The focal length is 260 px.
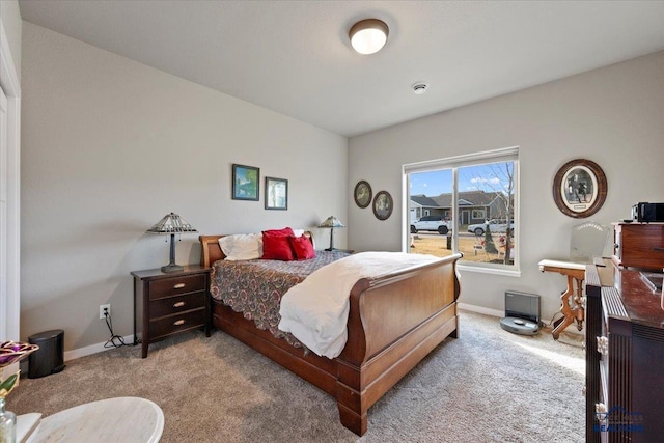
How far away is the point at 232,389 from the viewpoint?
6.25 ft

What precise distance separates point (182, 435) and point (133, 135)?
265 centimetres

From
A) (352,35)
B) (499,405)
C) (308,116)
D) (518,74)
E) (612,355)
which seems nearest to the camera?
(612,355)

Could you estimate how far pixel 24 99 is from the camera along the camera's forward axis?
7.00ft

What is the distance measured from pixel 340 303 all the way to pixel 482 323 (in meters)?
2.48

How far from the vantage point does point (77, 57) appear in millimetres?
2365

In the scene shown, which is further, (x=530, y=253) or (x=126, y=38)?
(x=530, y=253)

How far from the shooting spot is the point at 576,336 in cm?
273

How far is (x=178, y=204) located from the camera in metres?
2.97

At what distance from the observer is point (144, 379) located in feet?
6.62

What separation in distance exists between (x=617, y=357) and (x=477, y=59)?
275 cm

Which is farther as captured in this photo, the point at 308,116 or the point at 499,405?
the point at 308,116

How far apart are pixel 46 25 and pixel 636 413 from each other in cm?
415

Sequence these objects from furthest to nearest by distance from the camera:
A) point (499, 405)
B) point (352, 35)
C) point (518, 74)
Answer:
point (518, 74) → point (352, 35) → point (499, 405)

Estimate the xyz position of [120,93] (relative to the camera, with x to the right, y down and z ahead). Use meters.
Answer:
(-2.08, -1.26, 2.59)

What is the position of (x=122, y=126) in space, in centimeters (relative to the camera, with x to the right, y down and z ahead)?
(-207, -94, 259)

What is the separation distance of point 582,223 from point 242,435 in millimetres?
3677

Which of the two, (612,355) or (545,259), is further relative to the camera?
(545,259)

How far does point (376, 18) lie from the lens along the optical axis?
2061mm

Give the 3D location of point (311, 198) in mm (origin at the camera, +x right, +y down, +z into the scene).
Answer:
(-343, -387, 4453)

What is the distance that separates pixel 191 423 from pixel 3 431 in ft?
3.67

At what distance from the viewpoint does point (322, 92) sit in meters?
3.30

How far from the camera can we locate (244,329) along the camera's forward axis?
2.49 meters
